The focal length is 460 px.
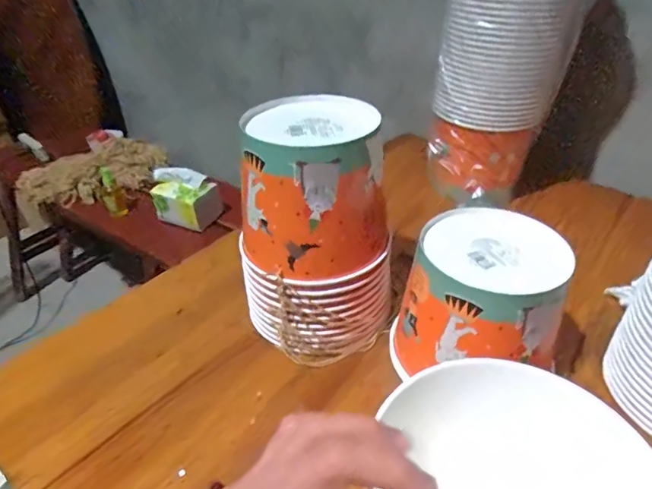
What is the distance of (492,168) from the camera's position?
69.4 centimetres

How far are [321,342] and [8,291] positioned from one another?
1.585 m

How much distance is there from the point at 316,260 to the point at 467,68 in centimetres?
38.4

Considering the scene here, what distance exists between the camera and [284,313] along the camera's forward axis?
18.26 inches

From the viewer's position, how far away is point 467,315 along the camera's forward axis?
0.378 meters

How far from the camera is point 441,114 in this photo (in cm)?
68.8

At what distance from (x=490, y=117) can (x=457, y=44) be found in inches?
4.39

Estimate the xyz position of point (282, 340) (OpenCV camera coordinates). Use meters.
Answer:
(-0.047, 0.103, 0.491)

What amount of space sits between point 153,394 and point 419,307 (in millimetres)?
275

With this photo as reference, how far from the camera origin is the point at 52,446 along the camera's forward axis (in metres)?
0.411

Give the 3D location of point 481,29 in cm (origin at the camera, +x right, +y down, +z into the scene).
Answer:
(20.1, -27.9, 59.2)

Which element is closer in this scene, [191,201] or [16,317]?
[191,201]

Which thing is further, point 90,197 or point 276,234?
point 90,197

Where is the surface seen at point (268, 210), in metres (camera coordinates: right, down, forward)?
(-0.052, -0.030, 0.411)

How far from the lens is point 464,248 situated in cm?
42.2

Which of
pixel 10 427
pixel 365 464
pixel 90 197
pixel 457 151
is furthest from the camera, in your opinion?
pixel 90 197

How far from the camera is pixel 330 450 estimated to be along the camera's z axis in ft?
0.654

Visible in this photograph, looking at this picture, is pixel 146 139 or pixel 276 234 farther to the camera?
pixel 146 139

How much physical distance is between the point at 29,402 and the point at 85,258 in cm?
126.1

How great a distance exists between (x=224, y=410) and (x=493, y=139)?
0.520 m

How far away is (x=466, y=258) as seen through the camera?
413 millimetres

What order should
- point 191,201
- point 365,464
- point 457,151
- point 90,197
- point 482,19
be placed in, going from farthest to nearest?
point 90,197, point 191,201, point 457,151, point 482,19, point 365,464

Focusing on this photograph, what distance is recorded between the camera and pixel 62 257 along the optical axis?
5.131ft
